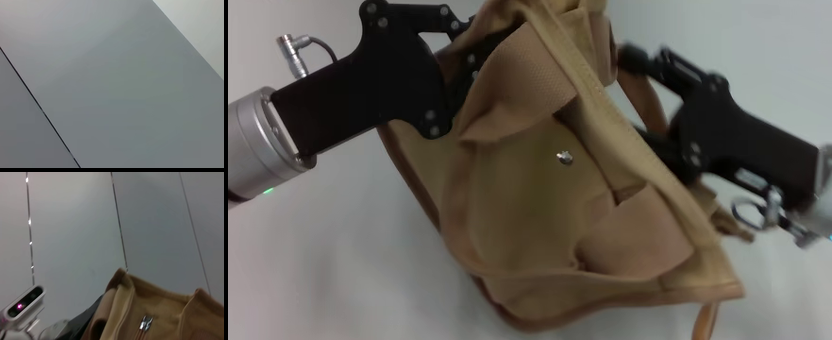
Q1. Depth of the spot at (86, 35) from the viewer? Use a full sentence.
A1. The z-distance from the camera to the spot at (86, 35) is 90.9 centimetres.

Q2. How far off is the spot at (113, 44) from whoever took this picture? Use a full sentence.
A2. The spot at (113, 44) appears at a camera distance of 89.0 centimetres.

Q3. Does the gap between the lens and the spot at (146, 59) exceed 40 centimetres? Return a boolean.
A3. true

Q4. What's the depth of the spot at (103, 108) in this frame? Use a full sentence.
A4. The distance between the lens and the spot at (103, 108) is 86.8 centimetres.

Q5. What's the camera depth reading for the spot at (137, 83)? Use a full sentence.
A5. The z-distance from the camera to the spot at (137, 83) is 86.0 centimetres.

Q6. Quick sanity check: the spot at (116, 70) more than 120 centimetres out from the camera? Return a boolean.
A6. false

Q7. Estimate the distance between the camera and the spot at (97, 68). Use a full sentence.
A7. The camera is separated from the spot at (97, 68) by 88.8 centimetres.

